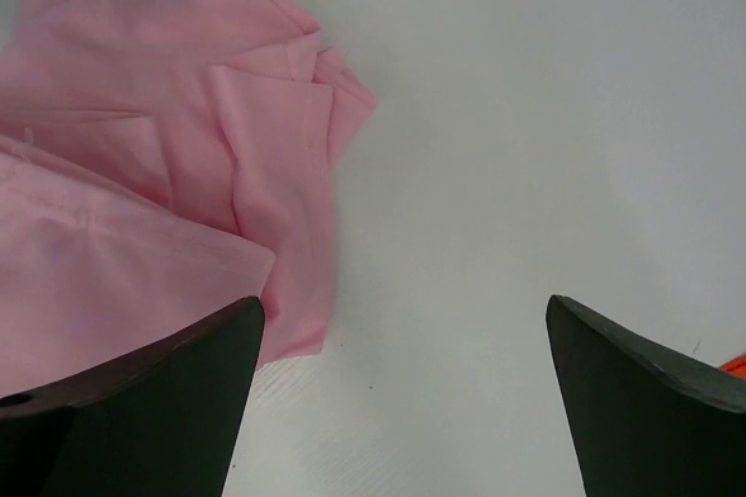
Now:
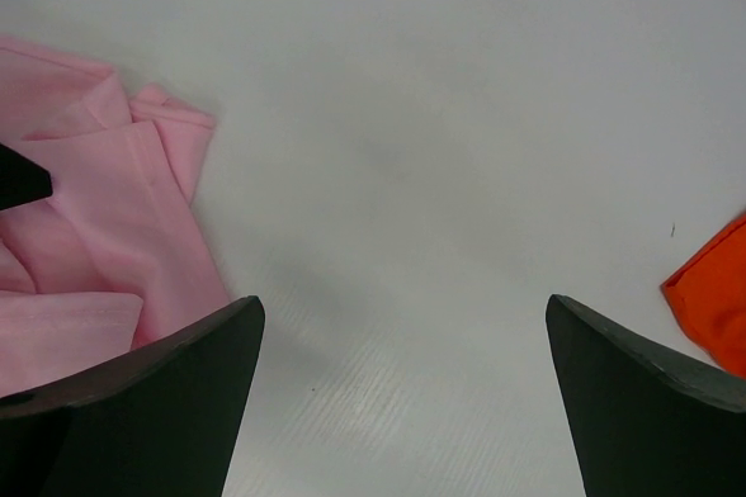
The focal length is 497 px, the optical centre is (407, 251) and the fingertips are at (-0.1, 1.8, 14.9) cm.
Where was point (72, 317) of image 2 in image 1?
[212, 254]
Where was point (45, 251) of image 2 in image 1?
[190, 174]
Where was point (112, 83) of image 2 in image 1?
[314, 38]
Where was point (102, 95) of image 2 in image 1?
[302, 47]
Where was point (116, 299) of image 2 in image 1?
[253, 250]
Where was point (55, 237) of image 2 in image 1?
[206, 164]
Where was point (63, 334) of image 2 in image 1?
[201, 268]
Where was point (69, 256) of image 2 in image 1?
[213, 188]
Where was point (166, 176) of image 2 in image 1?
[322, 143]
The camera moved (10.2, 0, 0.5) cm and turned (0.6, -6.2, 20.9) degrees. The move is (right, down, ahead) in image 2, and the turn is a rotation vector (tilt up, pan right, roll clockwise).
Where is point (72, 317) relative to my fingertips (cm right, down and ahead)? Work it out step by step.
Same point in image 1: (212, 254)
Lens distortion: small
Corrected for the turn = (212, 254) rotated by (-0.6, 6.2, -20.9) degrees = (285, 316)
Parallax in x = 285 − 72 = 213 px
Pixels from centre = 285 − 407 = -122 px
Depth = (focal length × move right − pixels from centre × move ahead) ÷ parallax = (497 × 10.2 − (-122) × 0.5) ÷ 213 = (5069.4 − (-61)) ÷ 213 = 5130.4 ÷ 213 = 24.1 cm
Right of the camera ≈ -16.4 cm
Down from the camera ≈ 3.2 cm
From the fingertips = (right, down, depth) − fingertips = (-16.4, 3.2, 24.1) − (-0.1, 1.8, 14.9) = (-16.3, 1.4, 9.2) cm
Between the fingers? no
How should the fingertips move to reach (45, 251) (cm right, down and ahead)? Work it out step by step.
Same point in image 1: (190, 174)
Lens distortion: small
Corrected for the turn = (190, 174) rotated by (-0.6, 6.2, -20.9) degrees = (239, 252)
Parallax in x = 239 − 45 = 194 px
Pixels from centre = 239 − 407 = -168 px
Depth = (focal length × move right − pixels from centre × move ahead) ÷ parallax = (497 × 10.2 − (-168) × 0.5) ÷ 194 = (5069.4 − (-84)) ÷ 194 = 5153.4 ÷ 194 = 26.6 cm
Right of the camera ≈ -19.7 cm
Down from the camera ≈ 0.0 cm
From the fingertips = (right, down, depth) − fingertips = (-19.7, 0.0, 26.6) − (-0.1, 1.8, 14.9) = (-19.6, -1.8, 11.7) cm
Between the fingers? no
